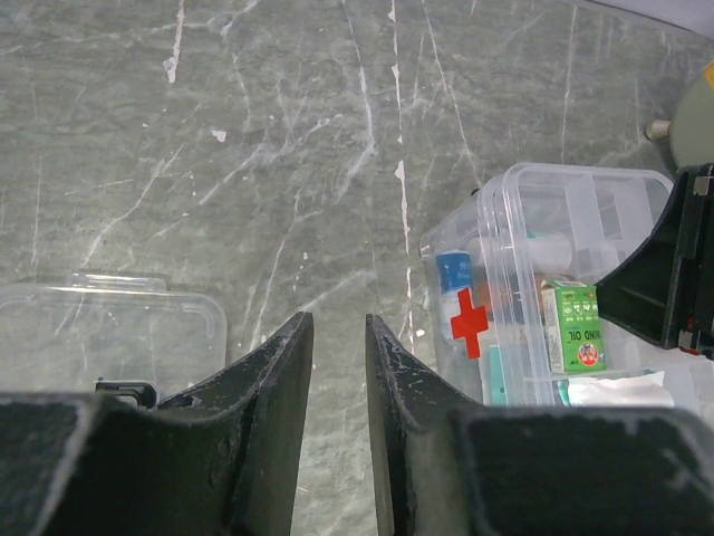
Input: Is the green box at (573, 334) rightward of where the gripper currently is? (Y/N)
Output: Y.
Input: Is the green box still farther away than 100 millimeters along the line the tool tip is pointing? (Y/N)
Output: N.
